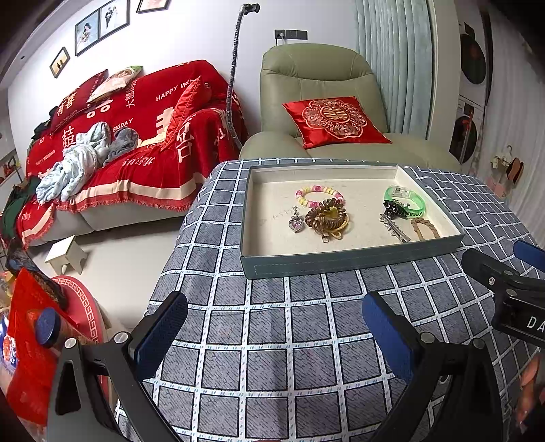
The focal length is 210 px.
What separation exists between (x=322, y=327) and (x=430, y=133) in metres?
1.36

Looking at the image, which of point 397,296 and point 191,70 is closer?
point 397,296

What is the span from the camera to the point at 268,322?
0.588 ft

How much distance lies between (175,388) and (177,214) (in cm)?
98.1

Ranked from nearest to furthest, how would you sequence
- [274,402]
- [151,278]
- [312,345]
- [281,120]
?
1. [274,402]
2. [312,345]
3. [151,278]
4. [281,120]

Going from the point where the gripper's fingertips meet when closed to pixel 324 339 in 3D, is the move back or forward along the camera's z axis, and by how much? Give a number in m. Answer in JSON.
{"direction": "forward", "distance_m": 0.031}

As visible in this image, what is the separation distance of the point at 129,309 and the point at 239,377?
94.0cm

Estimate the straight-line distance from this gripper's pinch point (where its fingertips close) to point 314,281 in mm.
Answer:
91

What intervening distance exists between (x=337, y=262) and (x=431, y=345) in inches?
5.88

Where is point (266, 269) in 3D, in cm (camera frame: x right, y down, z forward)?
(-0.8, 3.7, 20.7)

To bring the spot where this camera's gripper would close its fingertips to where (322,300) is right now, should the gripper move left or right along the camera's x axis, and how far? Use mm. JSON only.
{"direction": "right", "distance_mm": 46}

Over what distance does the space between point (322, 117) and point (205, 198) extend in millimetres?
755

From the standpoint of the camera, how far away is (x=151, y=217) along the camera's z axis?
0.97m

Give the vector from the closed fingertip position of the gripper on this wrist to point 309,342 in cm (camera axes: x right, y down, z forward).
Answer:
(2.9, 5.9, 3.1)

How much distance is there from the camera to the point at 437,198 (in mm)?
316

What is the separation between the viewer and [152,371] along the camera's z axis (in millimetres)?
62

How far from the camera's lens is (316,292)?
0.653ft

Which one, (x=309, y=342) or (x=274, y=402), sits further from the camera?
(x=309, y=342)

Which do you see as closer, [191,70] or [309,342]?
[309,342]

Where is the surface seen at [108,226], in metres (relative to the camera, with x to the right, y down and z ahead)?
(-0.995, -0.041, 0.965)

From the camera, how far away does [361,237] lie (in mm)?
249

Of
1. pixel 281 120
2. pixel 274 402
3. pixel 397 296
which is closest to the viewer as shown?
pixel 274 402

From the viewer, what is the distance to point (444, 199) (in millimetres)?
311

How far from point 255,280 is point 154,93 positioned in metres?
1.54

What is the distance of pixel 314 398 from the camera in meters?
0.12

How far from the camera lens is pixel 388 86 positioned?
969 mm

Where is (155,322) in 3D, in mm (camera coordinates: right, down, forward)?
(-51, 39, 74)
